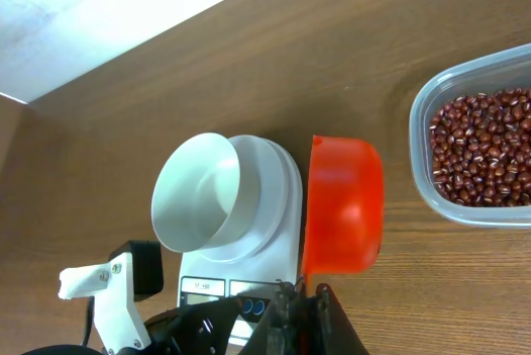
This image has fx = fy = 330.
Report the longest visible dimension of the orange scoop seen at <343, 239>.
43 millimetres.

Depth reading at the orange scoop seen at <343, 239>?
97 millimetres.

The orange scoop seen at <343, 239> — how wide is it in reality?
23 millimetres.

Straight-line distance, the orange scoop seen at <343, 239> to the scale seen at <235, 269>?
272 millimetres.

